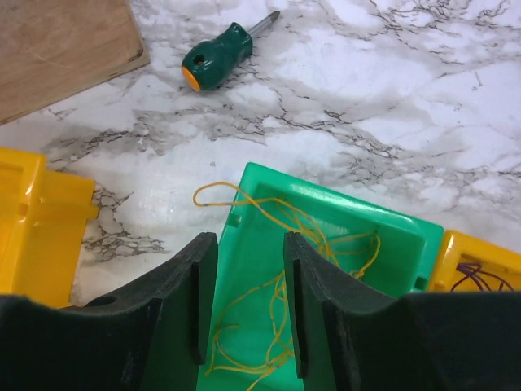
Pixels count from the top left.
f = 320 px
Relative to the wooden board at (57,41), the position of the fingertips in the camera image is lower.
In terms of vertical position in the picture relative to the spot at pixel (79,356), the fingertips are further up.
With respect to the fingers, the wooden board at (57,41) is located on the left.
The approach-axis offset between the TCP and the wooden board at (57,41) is 19.2 cm.
